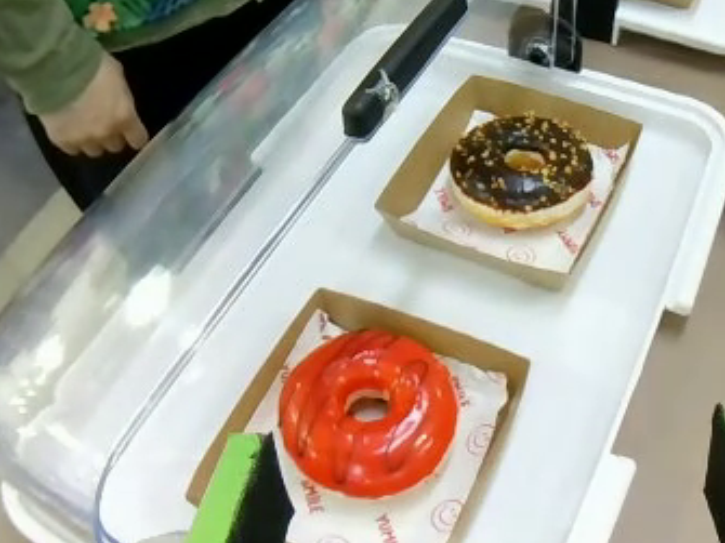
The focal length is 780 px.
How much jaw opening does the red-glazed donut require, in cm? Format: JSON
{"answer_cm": 8.9}
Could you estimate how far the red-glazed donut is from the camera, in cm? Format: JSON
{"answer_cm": 36.4}
